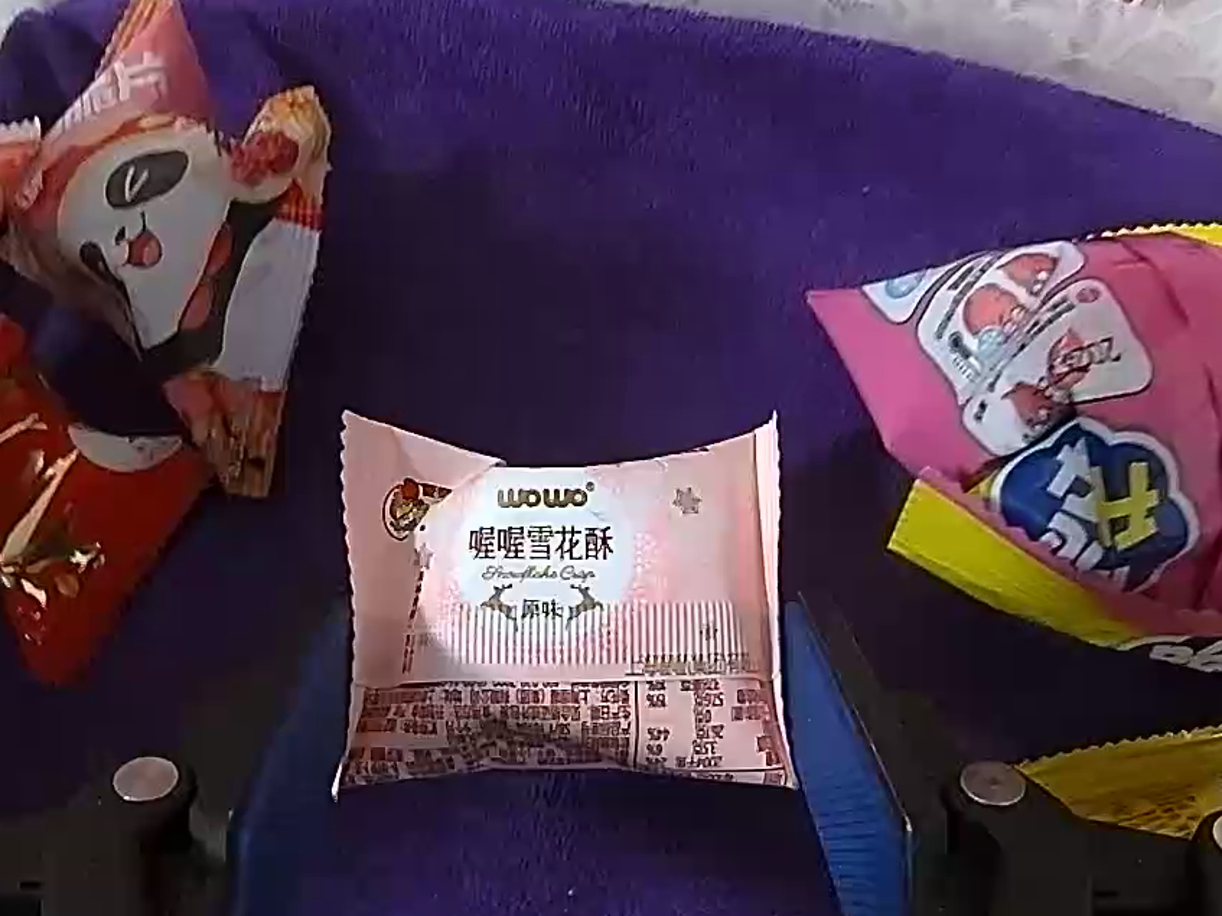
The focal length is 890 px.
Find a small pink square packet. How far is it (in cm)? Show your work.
Position in the image: (560, 597)
Edge pixels: (562, 467), (565, 768)
Apparent size = √((565 - 562)² + (768 - 467)²) = 301 px
Physical size ≈ 4.0 cm
Distance = focal length × physical size / apparent size = 890 × 4.0 / 301 = 11.8 cm
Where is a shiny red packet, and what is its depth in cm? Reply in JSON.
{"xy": [48, 527], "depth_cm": 14.5}
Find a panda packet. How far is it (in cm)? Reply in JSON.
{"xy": [150, 237], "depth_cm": 13.6}
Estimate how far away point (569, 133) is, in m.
0.175
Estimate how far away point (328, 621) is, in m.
0.104
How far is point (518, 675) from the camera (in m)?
0.109
